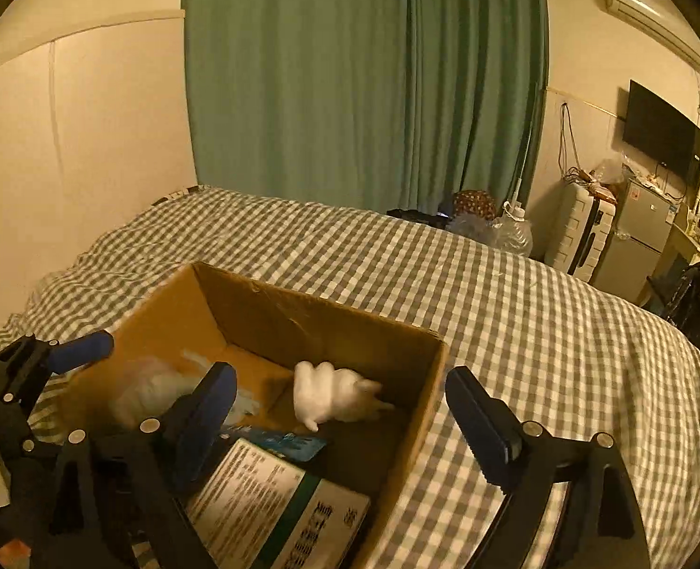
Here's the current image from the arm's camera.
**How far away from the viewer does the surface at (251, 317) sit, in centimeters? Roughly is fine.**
24 centimeters

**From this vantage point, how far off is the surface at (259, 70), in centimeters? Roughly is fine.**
70 centimeters

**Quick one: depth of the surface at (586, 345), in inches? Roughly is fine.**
10 inches

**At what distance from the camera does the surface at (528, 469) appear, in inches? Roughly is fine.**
2 inches

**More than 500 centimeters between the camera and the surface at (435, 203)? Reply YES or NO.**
NO

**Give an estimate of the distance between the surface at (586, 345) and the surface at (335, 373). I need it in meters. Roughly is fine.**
0.30 meters

